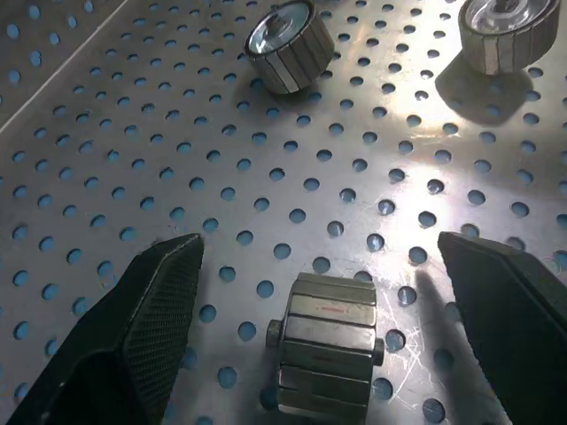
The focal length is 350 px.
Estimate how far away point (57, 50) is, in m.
0.189
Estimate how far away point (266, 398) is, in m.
0.106
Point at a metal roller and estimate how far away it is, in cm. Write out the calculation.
Position in the image: (290, 48)
Edges: (256, 67), (324, 25)
Apparent size = sqrt((324 - 256)**2 + (67 - 25)**2) = 80 px
True size ~ 3.3 cm
Depth = focal length * true size / apparent size = 350 * 3.3 / 80 = 14.4 cm
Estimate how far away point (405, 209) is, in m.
0.131
